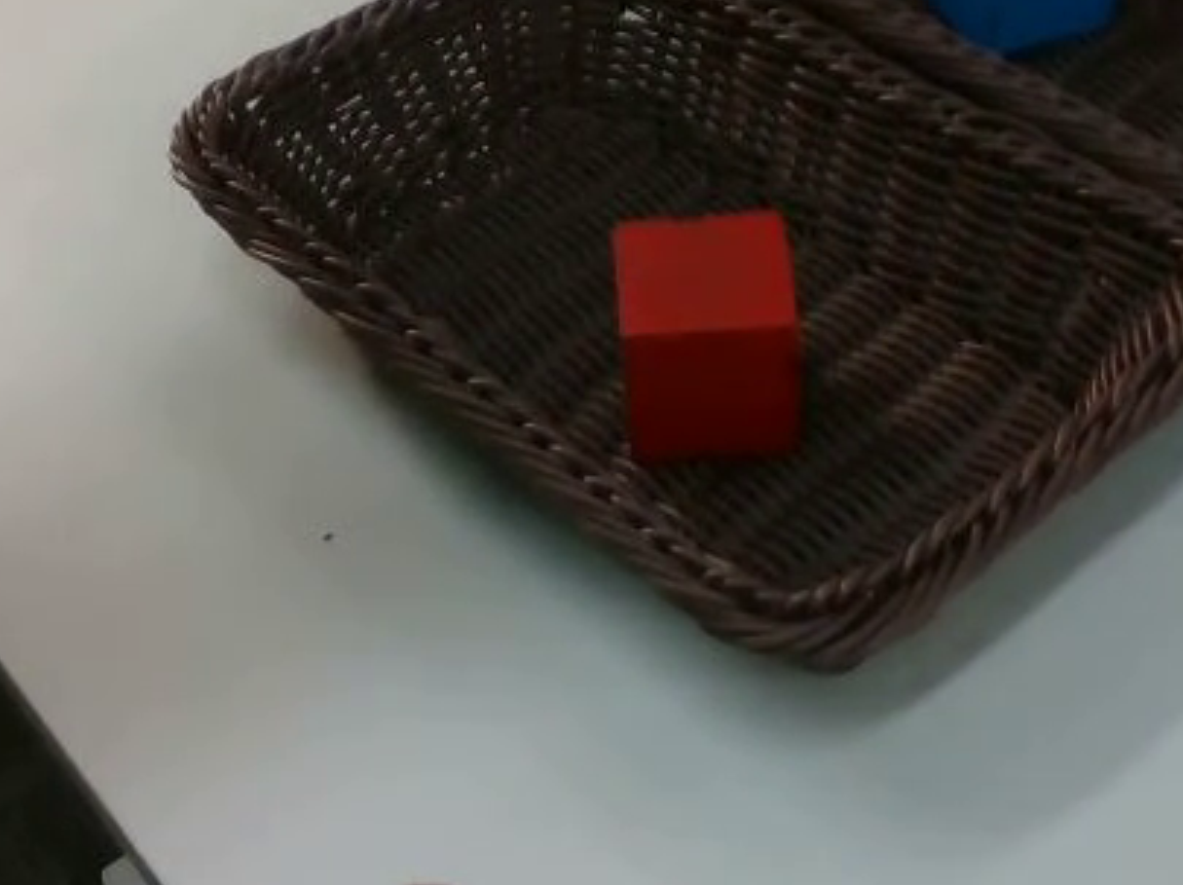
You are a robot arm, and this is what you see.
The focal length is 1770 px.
I'm curious, which is larger in real life, the red cube located at <708, 284> or the basket located at <433, 159>?
A: the basket
B: the red cube
A

For a robot that picked up the red cube located at <708, 284>, which way would it carry it to reach the basket located at <433, 159>, left or right in the frame?
A: right
B: left
B

